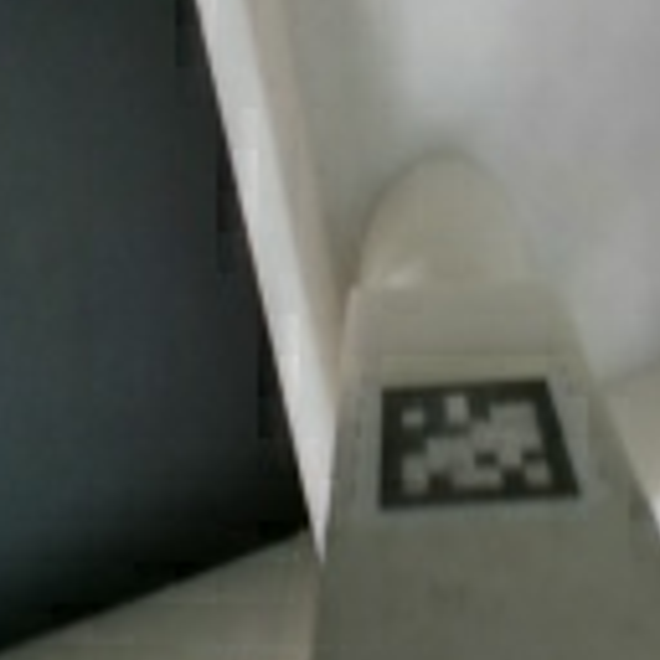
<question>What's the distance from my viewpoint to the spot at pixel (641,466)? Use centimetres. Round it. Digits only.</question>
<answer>14</answer>
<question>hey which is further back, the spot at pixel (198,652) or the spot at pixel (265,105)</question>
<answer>spot at pixel (198,652)</answer>
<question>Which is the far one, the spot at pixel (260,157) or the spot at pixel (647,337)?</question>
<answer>spot at pixel (647,337)</answer>
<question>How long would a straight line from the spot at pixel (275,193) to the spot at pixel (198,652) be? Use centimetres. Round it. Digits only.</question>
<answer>7</answer>
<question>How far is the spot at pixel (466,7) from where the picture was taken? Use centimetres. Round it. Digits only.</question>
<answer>14</answer>
